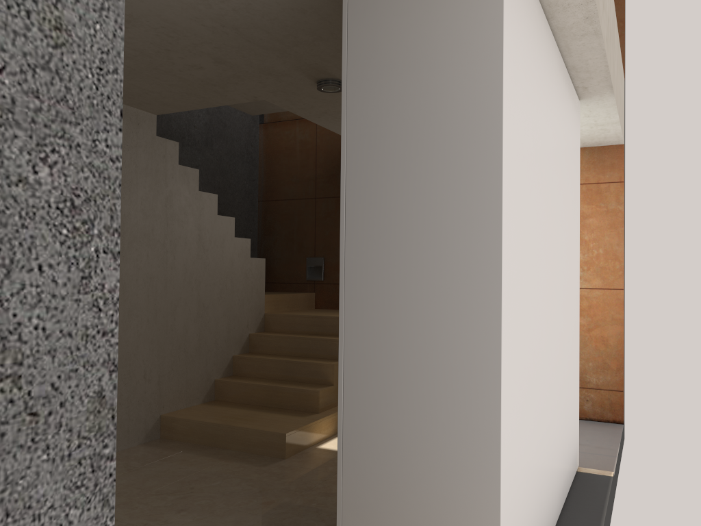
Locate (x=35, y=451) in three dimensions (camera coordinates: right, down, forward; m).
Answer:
(-0.13, 0.08, 0.24)

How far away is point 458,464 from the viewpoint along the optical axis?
2.04m

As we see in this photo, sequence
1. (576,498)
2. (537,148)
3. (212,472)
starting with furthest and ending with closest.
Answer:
(212,472) > (576,498) > (537,148)

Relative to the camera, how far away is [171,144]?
15.8ft

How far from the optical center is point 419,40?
2.14 metres

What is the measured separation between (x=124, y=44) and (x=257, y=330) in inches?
127

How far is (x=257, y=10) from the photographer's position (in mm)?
2807

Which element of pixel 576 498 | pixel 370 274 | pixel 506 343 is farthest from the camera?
pixel 576 498

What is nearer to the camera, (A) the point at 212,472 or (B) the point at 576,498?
(B) the point at 576,498

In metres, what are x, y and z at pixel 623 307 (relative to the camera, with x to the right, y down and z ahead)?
(2.46, 0.40, 5.48)

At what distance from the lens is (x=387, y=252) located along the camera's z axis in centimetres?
217

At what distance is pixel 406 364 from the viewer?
2.13m

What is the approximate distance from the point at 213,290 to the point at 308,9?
3043mm

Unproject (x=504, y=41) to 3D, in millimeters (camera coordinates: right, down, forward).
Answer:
(514, -738, 2022)

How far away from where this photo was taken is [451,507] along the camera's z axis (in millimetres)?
2046

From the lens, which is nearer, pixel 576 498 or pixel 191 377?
pixel 576 498

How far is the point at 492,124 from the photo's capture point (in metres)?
2.02

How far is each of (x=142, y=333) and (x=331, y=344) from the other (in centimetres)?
163

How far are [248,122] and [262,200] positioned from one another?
92 cm

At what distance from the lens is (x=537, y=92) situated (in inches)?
103

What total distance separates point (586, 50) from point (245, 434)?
331 cm

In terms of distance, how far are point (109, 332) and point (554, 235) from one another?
303 centimetres

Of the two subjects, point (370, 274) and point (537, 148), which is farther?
point (537, 148)
